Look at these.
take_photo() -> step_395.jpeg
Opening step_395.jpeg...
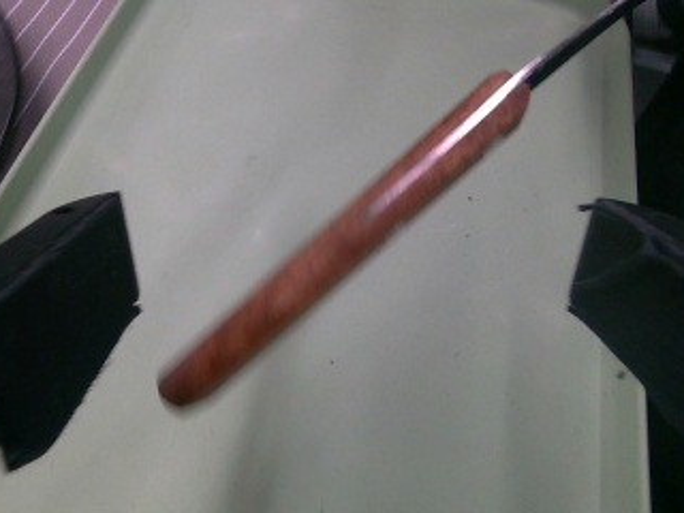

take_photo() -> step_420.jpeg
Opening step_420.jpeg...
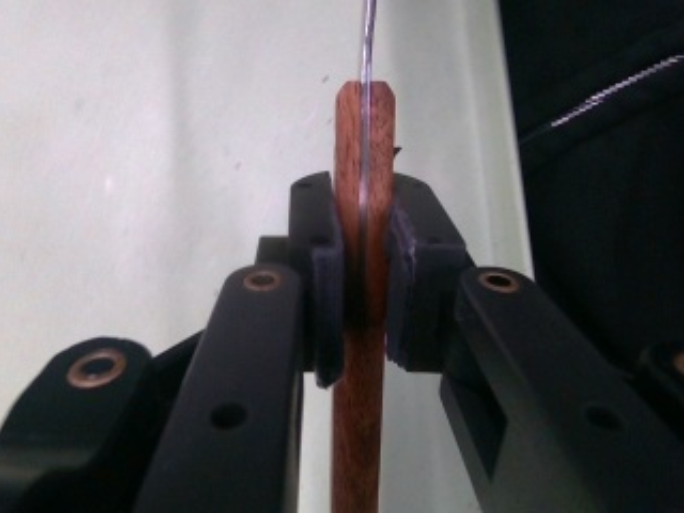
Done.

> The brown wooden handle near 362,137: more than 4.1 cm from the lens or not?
Yep.
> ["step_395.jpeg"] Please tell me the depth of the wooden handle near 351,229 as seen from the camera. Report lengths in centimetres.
9.5 cm.
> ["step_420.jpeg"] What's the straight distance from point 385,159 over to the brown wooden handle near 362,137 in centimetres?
0.7 cm.
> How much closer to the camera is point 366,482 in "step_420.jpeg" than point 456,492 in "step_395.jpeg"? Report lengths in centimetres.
7.3 cm.
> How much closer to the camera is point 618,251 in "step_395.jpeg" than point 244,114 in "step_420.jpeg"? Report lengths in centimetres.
11.3 cm.
